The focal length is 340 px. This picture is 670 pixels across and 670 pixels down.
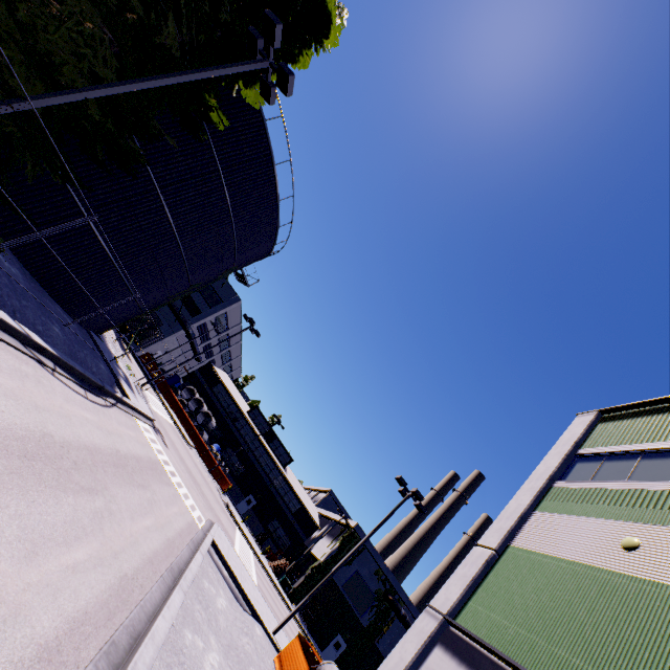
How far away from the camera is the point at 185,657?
7551mm

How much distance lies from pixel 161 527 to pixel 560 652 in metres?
10.9

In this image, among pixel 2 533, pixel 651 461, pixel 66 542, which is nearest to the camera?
pixel 2 533

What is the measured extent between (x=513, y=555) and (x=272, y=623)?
14.5m

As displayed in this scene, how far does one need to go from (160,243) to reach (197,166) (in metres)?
4.12

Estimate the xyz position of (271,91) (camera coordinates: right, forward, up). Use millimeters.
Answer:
(-2174, 11500, 8355)

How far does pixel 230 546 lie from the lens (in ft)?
65.2

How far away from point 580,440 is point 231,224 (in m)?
19.2

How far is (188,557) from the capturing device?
11.3 m

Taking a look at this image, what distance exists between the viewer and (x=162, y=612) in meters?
6.50

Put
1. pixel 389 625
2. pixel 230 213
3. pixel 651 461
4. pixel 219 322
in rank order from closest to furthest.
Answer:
pixel 651 461, pixel 230 213, pixel 389 625, pixel 219 322

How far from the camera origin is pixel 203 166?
16.0 meters

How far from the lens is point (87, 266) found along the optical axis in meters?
15.2

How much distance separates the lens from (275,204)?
65.0ft

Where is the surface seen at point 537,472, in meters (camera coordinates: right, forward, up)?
(7.63, 12.62, -5.19)

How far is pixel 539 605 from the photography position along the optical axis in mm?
8047

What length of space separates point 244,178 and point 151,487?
1490 cm

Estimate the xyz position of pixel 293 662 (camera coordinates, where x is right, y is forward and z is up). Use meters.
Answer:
(-1.55, 12.55, -12.25)

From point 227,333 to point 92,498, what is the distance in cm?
5042

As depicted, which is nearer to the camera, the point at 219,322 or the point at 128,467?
the point at 128,467

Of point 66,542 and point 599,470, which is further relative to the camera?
point 599,470

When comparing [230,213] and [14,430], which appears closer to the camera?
[14,430]

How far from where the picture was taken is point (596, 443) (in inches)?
480
